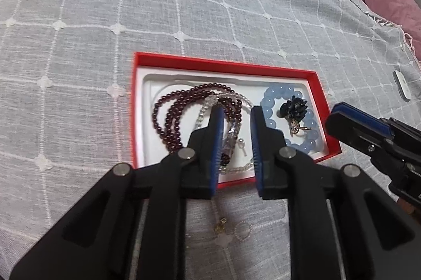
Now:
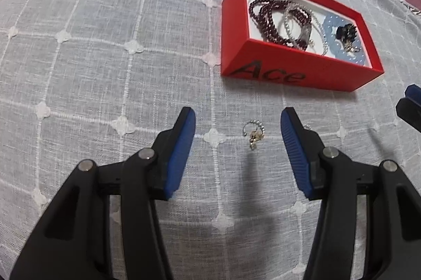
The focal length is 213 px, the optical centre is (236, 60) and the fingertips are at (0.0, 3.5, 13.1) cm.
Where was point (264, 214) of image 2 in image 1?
out of view
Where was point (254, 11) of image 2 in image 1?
[159, 117]
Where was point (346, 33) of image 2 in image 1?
[293, 111]
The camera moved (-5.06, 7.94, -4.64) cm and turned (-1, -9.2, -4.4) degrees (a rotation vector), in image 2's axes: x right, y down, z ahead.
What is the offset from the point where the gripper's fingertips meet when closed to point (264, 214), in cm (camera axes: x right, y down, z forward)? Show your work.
In image 1: out of view, so can't triangulate
Estimated depth ≈ 13.9 cm
Right of the camera ≈ 2.3 cm
Down from the camera ≈ 12.6 cm
Offset = (right, down, depth) - fingertips = (2.3, 12.6, 13.9) - (0.0, 3.5, 13.1) = (2.3, 9.1, 0.8) cm
Between the fingers? no
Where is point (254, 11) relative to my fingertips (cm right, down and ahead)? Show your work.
In image 1: (159, 117)
Lens distortion: small
Without the rotation = (159, 117) rotated by (1, 9.2, 4.4) degrees = (192, 106)
Disparity in y = 106 - 11 = 95 px
Pixels from centre = 106 - 60 = 46 px
Depth = (focal length * move down - pixels from centre * move ahead) / disparity = (213 * 7.94 - 46 * (-4.64)) / 95 = (1691.22 - (-213.44)) / 95 = 1904.66 / 95 = 20.0 cm
Right of the camera = (x - centre x) * depth / focal length = (254 - 236) * 20.0 / 213 = 1.7 cm
Down from the camera = (y - centre y) * depth / focal length = (11 - 60) * 20.0 / 213 = -4.6 cm
Offset = (right, down, depth) - fingertips = (1.7, -4.6, 20.0) - (0.0, 3.5, 13.1) = (1.7, -8.1, 6.9) cm
Between the fingers? no
